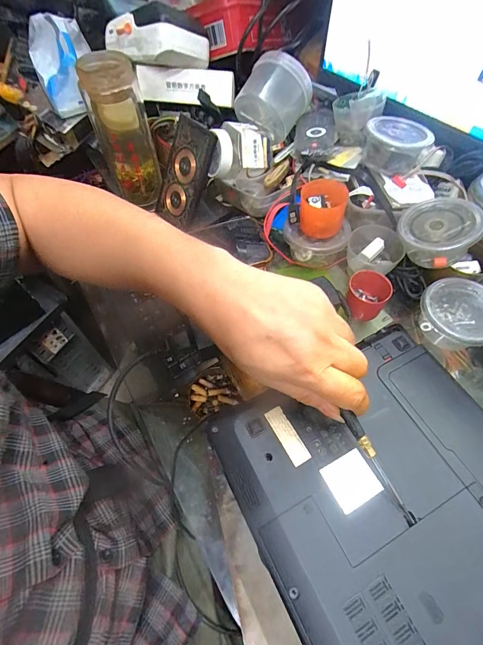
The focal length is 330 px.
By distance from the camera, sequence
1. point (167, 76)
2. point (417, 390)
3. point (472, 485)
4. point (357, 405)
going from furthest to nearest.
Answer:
point (167, 76) → point (417, 390) → point (472, 485) → point (357, 405)

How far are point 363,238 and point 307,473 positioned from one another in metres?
0.284

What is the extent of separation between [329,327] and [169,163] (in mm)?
315

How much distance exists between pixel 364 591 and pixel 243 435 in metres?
0.134

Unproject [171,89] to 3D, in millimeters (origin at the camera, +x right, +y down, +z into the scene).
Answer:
(-95, -317, 454)

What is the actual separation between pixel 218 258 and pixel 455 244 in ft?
0.803

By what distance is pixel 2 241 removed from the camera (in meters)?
0.279

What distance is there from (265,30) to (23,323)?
2.518ft

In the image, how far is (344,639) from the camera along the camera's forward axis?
0.219m

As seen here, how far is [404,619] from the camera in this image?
0.222 meters

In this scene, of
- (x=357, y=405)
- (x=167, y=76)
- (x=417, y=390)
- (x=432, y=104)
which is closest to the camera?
(x=357, y=405)

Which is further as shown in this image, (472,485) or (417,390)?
(417,390)

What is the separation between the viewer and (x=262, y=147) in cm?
41.5

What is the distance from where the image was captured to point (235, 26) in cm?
45.7

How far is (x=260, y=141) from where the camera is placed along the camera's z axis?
0.411 m

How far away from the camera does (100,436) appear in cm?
48.7

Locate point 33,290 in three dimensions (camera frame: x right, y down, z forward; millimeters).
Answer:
(-505, -77, 811)

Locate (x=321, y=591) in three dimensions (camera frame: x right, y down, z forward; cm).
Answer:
(5.6, 18.7, 23.2)

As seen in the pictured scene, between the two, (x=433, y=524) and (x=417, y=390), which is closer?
(x=433, y=524)

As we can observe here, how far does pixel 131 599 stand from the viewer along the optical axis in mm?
348

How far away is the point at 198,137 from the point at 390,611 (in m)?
0.463

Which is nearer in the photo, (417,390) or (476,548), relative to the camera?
(476,548)

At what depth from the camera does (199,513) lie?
39.5cm
